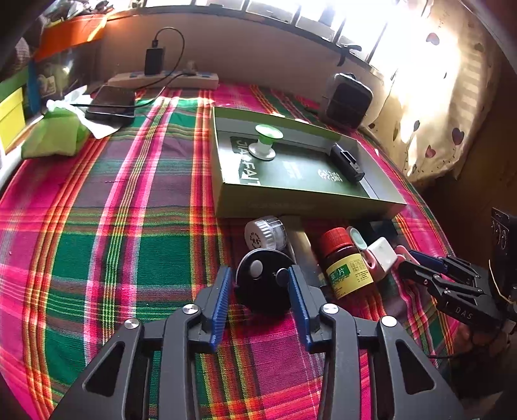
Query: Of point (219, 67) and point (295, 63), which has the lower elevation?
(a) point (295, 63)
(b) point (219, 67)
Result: (b) point (219, 67)
